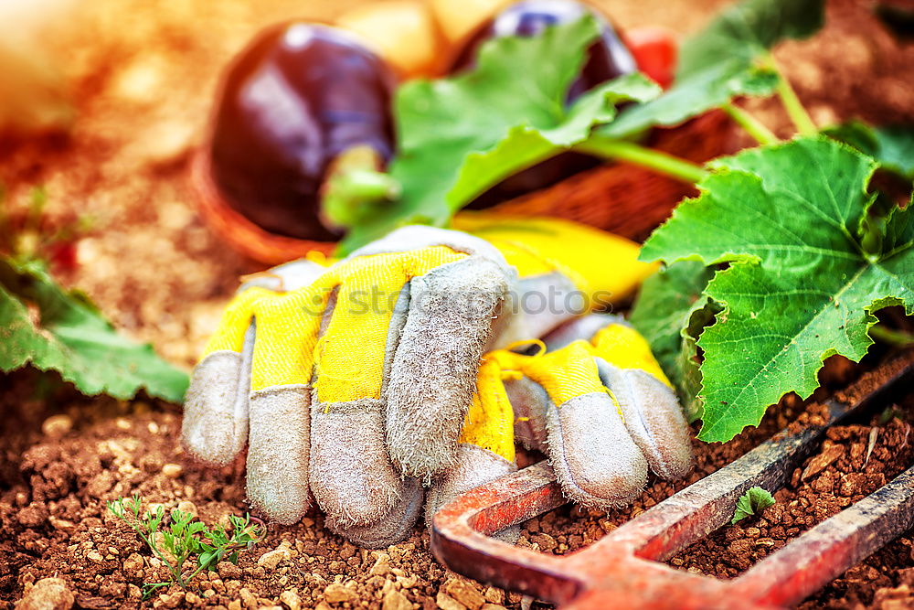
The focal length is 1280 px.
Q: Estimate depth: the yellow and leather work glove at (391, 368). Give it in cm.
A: Estimated at 48.3 cm.
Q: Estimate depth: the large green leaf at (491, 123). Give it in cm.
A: Estimated at 64.1 cm.
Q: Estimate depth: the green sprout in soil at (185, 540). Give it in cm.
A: Estimated at 48.2 cm.
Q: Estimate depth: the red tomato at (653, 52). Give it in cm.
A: Estimated at 75.6 cm.
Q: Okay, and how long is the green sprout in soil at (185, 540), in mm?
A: Around 56 mm, longest side.
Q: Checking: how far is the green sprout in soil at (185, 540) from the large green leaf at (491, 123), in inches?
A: Estimated: 10.6 in.
